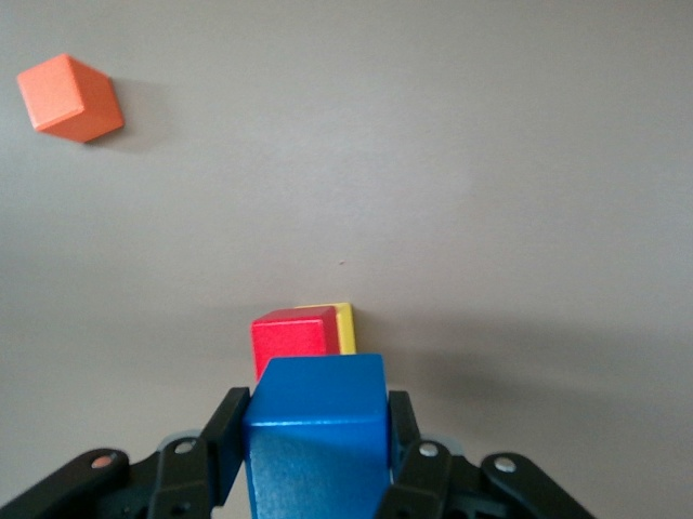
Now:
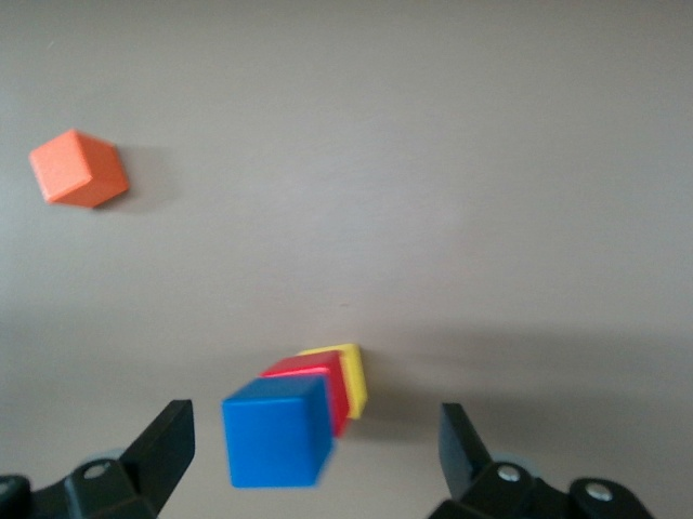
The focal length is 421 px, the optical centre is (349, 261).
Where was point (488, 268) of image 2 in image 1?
[491, 237]
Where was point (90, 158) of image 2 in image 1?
[83, 88]
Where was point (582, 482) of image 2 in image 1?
on the gripper
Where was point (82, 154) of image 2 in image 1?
[75, 81]
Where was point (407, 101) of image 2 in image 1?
[424, 55]
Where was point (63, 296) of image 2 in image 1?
[50, 233]
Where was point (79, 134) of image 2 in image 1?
[72, 61]
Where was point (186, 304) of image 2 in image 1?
[178, 250]
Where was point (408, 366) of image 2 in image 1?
[400, 329]
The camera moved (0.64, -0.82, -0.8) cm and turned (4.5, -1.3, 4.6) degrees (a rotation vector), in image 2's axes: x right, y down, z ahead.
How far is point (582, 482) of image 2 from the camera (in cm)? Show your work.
Same point in image 1: it moves with the camera, so can't triangulate
Depth by eye ≈ 10.1 cm
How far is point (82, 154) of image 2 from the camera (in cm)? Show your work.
Same point in image 1: (75, 81)
Lens distortion: small
With the camera's turn undone = (75, 81) rotated by (-4.5, 1.3, -4.6) degrees = (84, 142)
Disparity in y = 142 − 154 = -12 px
Pixels from centre = 142 − 261 = -119 px
Depth = (focal length × move down − pixels from centre × move ahead) / disparity = (421 × (-0.82) − (-119) × (-0.8)) / (-12) = (-345.22 − 95.2) / (-12) = -440.42 / (-12) = 36.7 cm
